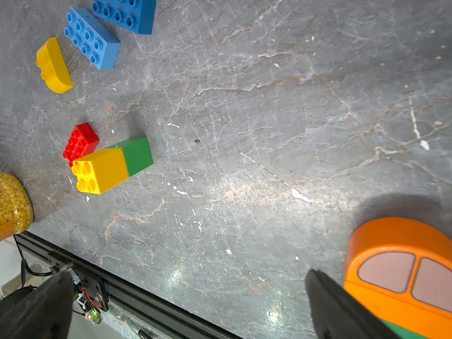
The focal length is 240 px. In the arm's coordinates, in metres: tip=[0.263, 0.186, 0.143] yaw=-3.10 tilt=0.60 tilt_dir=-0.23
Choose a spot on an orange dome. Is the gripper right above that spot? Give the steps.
Orange dome: at (412, 267)
Spot straight below the gripper: (281, 167)
Offset right in the image ≈ 0.087 m
Offset up in the image ≈ -0.030 m
Image right, in the arm's axes = (cos(yaw), sin(yaw)) = (cos(-3.10), sin(-3.10)) = (-0.999, -0.042)
Image up, in the arm's axes = (-sin(yaw), cos(yaw)) = (0.042, -0.999)
Move = offset right × image right + offset up × image up = 0.087 × (-0.999, -0.042) + (-0.030) × (0.042, -0.999) = (-0.088, 0.026) m
Goal = tip + move = (0.263, 0.186) + (-0.088, 0.026) = (0.175, 0.212) m
Distance to move = √((-0.088)² + 0.026²) = 0.092 m
Lined up (within 0.02 m)? 0.092 ≥ 0.02, so no
